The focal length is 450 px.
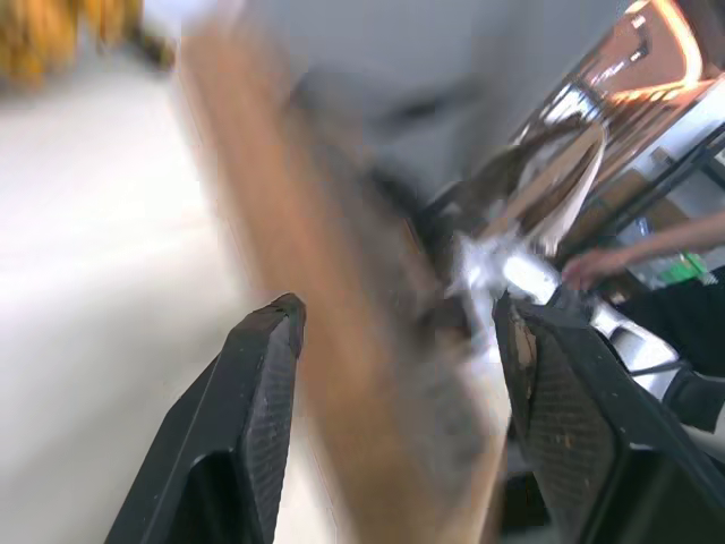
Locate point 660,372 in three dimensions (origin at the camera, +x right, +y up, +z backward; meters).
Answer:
(0.278, -0.089, -0.406)

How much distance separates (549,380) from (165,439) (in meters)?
0.06

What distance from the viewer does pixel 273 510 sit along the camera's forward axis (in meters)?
0.07

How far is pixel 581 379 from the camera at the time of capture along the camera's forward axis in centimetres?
6.7

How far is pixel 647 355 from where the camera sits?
419mm

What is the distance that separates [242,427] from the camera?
61 millimetres

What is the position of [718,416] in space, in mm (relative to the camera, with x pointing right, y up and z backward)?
(297, -117, -364)

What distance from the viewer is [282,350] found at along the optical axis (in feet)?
0.27

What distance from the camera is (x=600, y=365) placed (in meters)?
0.07

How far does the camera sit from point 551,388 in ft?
0.25

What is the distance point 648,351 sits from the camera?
16.57 inches

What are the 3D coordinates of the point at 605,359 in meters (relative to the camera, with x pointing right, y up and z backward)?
(0.039, -0.013, -0.070)

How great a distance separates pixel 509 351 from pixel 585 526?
0.04 meters

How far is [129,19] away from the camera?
464 millimetres
